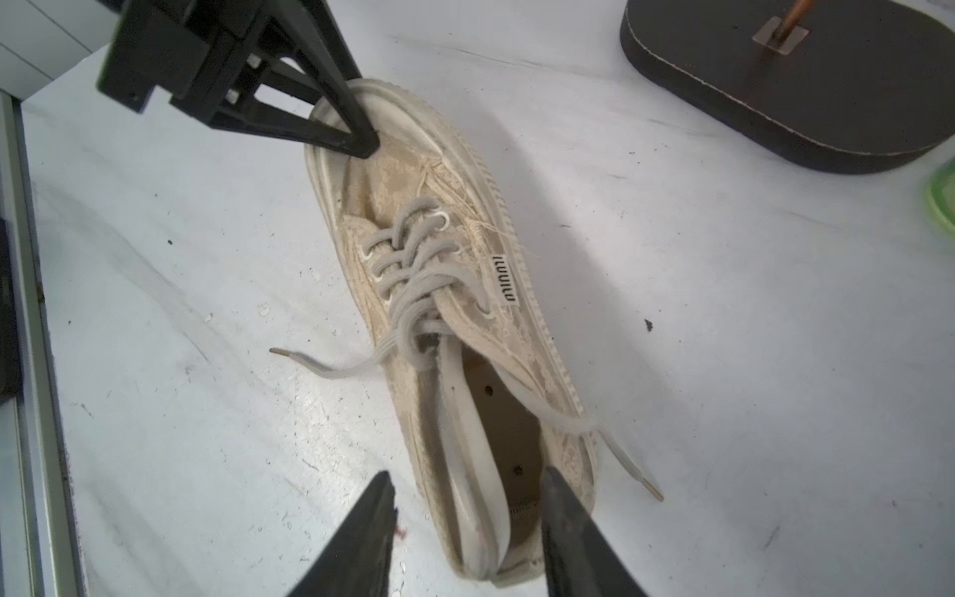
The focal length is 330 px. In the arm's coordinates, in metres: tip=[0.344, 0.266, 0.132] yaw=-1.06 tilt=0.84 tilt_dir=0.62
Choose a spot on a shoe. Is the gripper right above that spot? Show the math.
Shoe: at (383, 197)
Spot straight below the gripper: (475, 478)
Error right in the image ≈ -0.056 m
Error up in the image ≈ 0.132 m
Image right, in the arm's axes = (cos(yaw), sin(yaw)) = (cos(-1.06), sin(-1.06)) = (0.489, -0.872)
Image up, in the arm's axes = (-sin(yaw), cos(yaw)) = (0.872, 0.489)
Move = error right × image right + error up × image up = -0.056 × (0.489, -0.872) + 0.132 × (0.872, 0.489) = (0.088, 0.113) m
Target = tip + move = (0.344, 0.266) + (0.088, 0.113) = (0.432, 0.379) m
Length of the move = √(0.088² + 0.113²) = 0.143 m
Lined up (within 0.02 m)? 0.143 ≥ 0.02, so no
